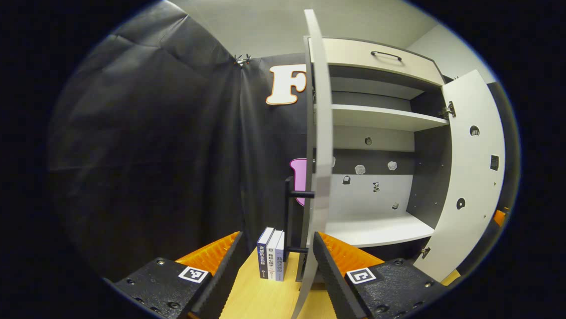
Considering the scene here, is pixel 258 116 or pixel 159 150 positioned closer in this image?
pixel 159 150

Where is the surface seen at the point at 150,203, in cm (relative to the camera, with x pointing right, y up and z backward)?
(-52.8, -19.5, -44.9)

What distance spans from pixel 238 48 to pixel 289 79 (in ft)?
1.725

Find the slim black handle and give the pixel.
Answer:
(288, 216)

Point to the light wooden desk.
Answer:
[266, 301]

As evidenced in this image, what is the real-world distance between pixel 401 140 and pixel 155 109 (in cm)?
98.2

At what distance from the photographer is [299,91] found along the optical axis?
0.744 m

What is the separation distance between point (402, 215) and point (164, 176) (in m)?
0.995

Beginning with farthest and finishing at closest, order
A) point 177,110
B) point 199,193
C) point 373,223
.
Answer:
point 199,193 → point 177,110 → point 373,223

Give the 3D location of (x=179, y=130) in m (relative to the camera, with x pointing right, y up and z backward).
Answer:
(-0.453, 0.149, -0.586)

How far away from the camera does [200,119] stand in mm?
686

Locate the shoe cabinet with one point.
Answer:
[386,117]

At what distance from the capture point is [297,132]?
2.507ft

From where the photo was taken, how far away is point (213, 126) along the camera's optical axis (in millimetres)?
770

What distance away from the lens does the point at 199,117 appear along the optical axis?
2.225 ft

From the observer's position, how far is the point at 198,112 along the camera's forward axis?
67.1 cm

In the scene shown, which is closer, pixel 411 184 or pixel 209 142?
pixel 411 184

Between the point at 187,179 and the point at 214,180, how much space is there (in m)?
0.168

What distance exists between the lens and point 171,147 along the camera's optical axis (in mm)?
554

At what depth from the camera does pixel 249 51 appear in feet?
2.667
